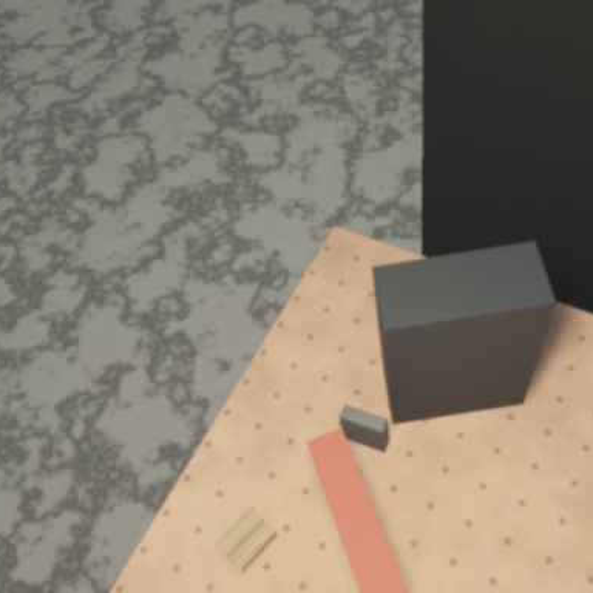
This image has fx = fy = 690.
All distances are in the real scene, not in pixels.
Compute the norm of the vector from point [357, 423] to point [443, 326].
18.2 cm.

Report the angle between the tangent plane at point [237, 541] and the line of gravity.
90°.

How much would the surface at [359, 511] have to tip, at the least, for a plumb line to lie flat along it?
90°.

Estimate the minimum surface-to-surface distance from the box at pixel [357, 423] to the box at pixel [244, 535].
13.0 cm.

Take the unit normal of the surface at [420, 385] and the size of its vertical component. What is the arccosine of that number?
90°.

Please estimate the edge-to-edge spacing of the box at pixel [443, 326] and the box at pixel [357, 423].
1.9 cm.

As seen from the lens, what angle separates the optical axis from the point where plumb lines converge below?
33°.

